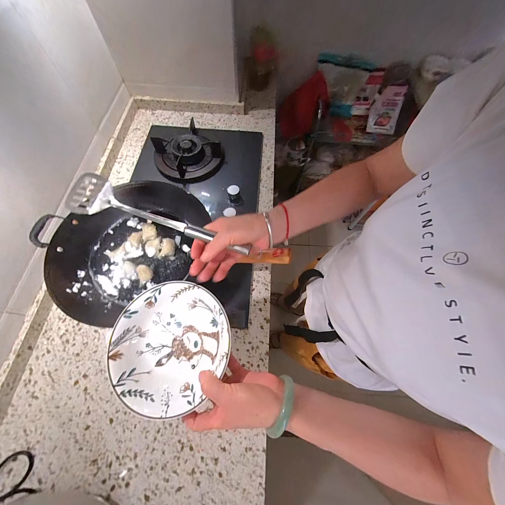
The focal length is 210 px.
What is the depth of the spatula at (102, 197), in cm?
35.3
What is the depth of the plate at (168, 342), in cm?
31.5
